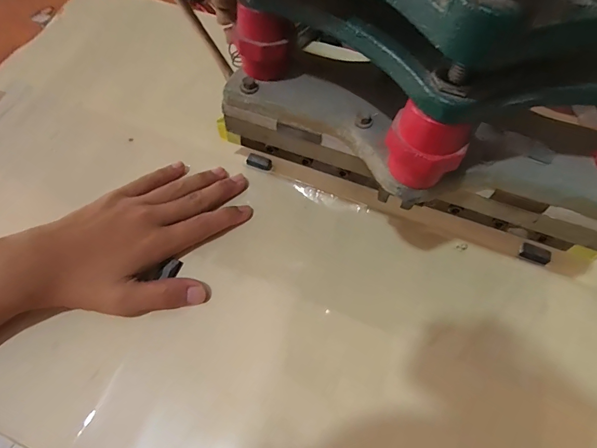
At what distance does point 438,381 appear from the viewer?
0.862 feet

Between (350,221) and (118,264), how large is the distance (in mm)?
191

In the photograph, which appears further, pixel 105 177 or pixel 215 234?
pixel 105 177

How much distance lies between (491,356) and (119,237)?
291 mm

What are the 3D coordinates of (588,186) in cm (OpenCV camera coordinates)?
(16.4, -2.1, 20.7)

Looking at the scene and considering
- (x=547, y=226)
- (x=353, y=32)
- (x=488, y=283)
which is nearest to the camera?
(x=353, y=32)

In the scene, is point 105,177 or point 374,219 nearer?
point 374,219

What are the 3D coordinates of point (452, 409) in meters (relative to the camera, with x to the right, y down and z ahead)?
(0.106, 0.128, 0.252)

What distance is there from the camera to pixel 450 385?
260 millimetres

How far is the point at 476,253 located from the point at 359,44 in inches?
8.42

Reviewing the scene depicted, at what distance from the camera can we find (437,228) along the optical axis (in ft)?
1.081

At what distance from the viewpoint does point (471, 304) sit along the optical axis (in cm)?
29.3

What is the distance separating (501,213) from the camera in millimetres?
235

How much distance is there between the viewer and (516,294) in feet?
0.983

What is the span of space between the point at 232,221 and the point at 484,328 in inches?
8.67

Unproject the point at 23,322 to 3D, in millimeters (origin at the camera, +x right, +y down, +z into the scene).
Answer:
(-203, 72, 269)

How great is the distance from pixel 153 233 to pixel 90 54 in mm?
297

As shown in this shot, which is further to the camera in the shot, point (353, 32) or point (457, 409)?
point (457, 409)

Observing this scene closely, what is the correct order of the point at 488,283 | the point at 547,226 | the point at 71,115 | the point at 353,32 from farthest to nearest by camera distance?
the point at 71,115
the point at 488,283
the point at 547,226
the point at 353,32

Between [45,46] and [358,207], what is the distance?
0.422 m

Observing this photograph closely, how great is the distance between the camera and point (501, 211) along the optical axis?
0.769 feet

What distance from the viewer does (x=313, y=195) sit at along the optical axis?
0.334 meters

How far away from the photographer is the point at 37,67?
42.5 cm
